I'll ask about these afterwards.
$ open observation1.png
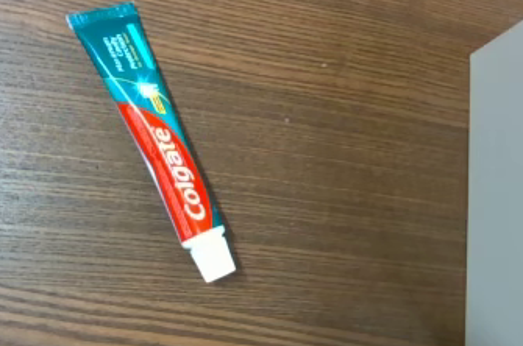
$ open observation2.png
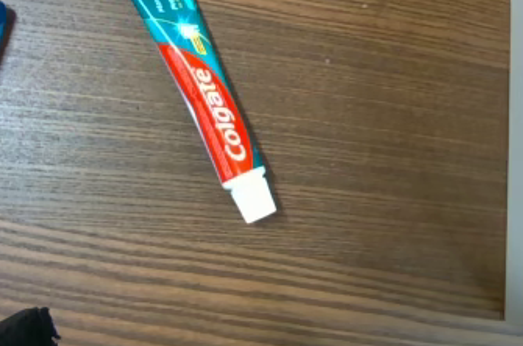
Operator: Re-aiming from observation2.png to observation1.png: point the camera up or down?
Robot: Up
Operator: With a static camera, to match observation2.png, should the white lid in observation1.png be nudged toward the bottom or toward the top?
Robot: Toward the top
